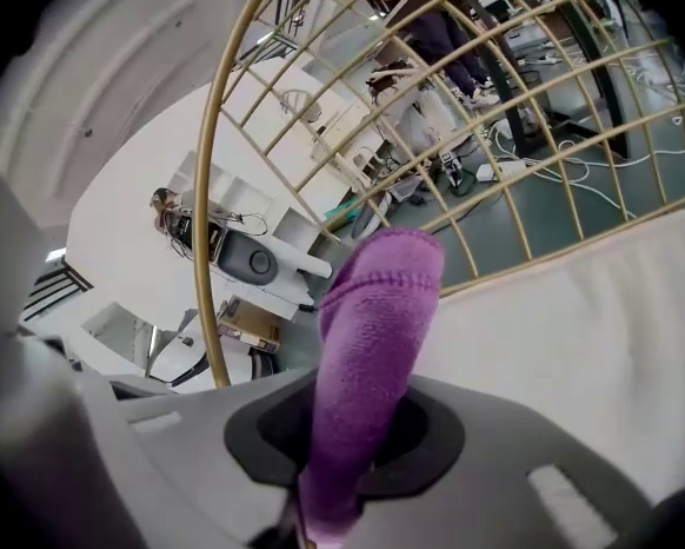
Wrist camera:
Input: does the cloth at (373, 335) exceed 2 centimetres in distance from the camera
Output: yes
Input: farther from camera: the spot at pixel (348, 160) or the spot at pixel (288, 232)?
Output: the spot at pixel (288, 232)
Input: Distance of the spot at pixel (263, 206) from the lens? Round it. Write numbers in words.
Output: one hundred eighty centimetres
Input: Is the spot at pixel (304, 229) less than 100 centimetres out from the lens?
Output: no
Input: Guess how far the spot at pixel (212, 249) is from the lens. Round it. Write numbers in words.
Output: one hundred three centimetres
